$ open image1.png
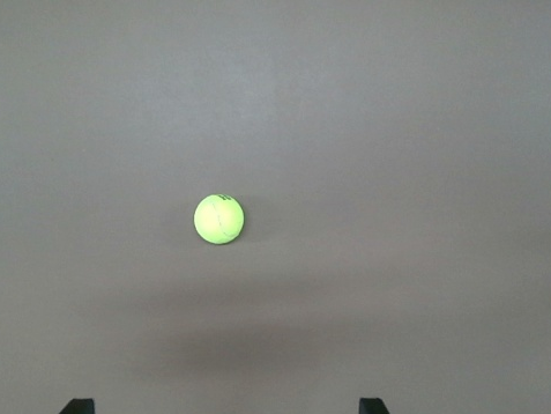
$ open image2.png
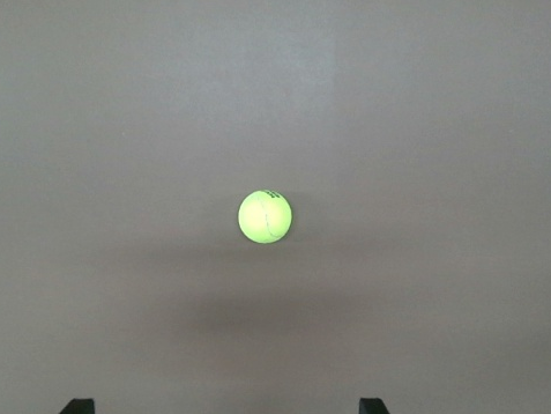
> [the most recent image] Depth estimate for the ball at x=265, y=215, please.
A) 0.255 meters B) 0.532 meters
B
